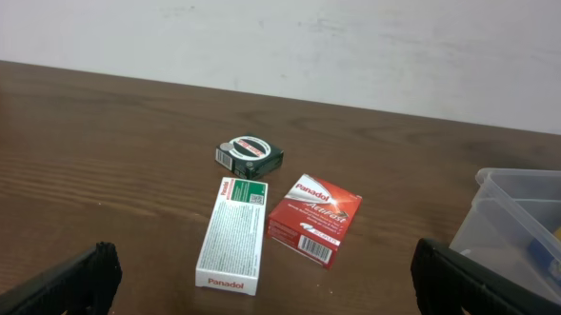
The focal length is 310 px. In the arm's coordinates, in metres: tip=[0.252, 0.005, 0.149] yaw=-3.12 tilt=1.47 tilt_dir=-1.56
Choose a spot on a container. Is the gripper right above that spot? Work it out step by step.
Container: pixel (505, 238)
Going straight down, the gripper lands: below the picture
Gap right in the picture ~ 0.209 m
Gap up in the picture ~ 0.108 m
Picture right, in the arm's axes = (cos(yaw), sin(yaw)) = (cos(-3.12), sin(-3.12)) = (-1.000, -0.022)
Picture up, in the arm's axes = (-sin(yaw), cos(yaw)) = (0.022, -1.000)
Move = gap right * picture right + gap up * picture up = 0.209 * (-1.000, -0.022) + 0.108 * (0.022, -1.000) = (-0.207, -0.113) m
New position = tip + move = (0.252, 0.005) + (-0.207, -0.113) = (0.045, -0.108) m
Length of the move = sqrt((-0.207)**2 + (-0.113)**2) = 0.236 m
Lined up (within 0.02 m)? 0.236 >= 0.02, so no
